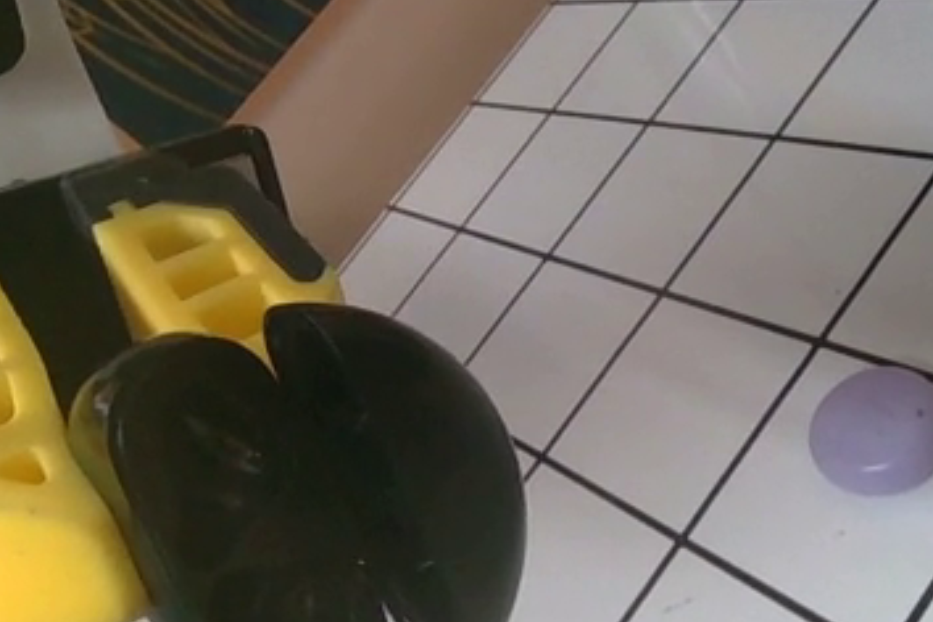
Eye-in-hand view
**Which is closer: the lilac case at 881,430, the glossy black charging case at 314,507?**
The glossy black charging case.

**With the gripper opened to 8 cm, will the lilac case at 881,430 fit between the fingers? True or false?**
True.

